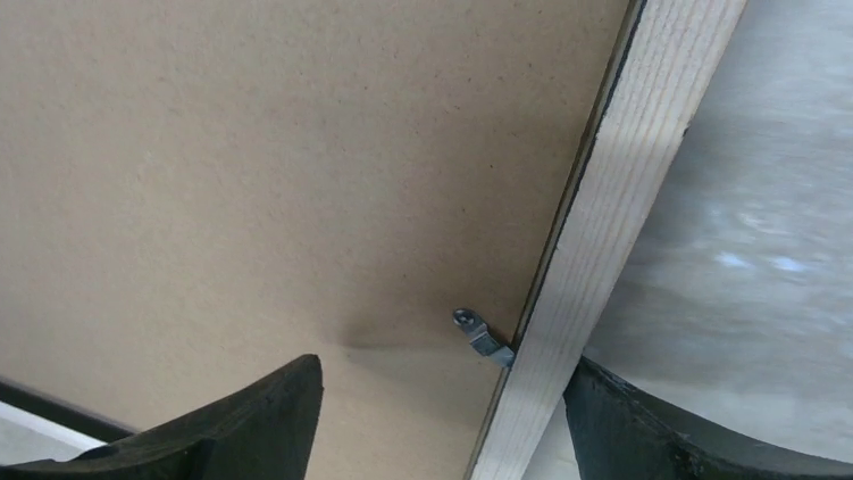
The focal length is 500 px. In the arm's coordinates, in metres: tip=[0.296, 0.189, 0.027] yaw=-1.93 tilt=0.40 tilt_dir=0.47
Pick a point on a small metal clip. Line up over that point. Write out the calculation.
Small metal clip: pixel (468, 321)
Spot straight below the gripper: (448, 350)
Gap right in the image ≈ 0.006 m
Gap up in the image ≈ 0.013 m
Image right, in the arm's axes = (cos(yaw), sin(yaw)) = (cos(-1.93), sin(-1.93)) = (-0.352, -0.936)
Image up, in the arm's axes = (-sin(yaw), cos(yaw)) = (0.936, -0.352)
Move = gap right × image right + gap up × image up = 0.006 × (-0.352, -0.936) + 0.013 × (0.936, -0.352) = (0.010, -0.010) m
New position = tip + move = (0.296, 0.189) + (0.010, -0.010) = (0.306, 0.179) m
Length of the move = √(0.010² + (-0.010)²) = 0.014 m
Lined up before the move (within 0.02 m)? 0.014 < 0.02, so yes
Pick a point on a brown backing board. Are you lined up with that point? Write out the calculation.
Brown backing board: pixel (261, 175)
Spot straight below the gripper: (448, 350)
Gap right in the image ≈ -0.056 m
Gap up in the image ≈ 0.050 m
Image right, in the arm's axes = (cos(yaw), sin(yaw)) = (cos(-1.93), sin(-1.93)) = (-0.352, -0.936)
Image up, in the arm's axes = (-sin(yaw), cos(yaw)) = (0.936, -0.352)
Move = gap right × image right + gap up × image up = -0.056 × (-0.352, -0.936) + 0.050 × (0.936, -0.352) = (0.067, 0.035) m
New position = tip + move = (0.296, 0.189) + (0.067, 0.035) = (0.363, 0.224) m
Length of the move = √(0.067² + 0.035²) = 0.076 m
Lined up (within 0.02 m)? 0.076 ≥ 0.02, so no
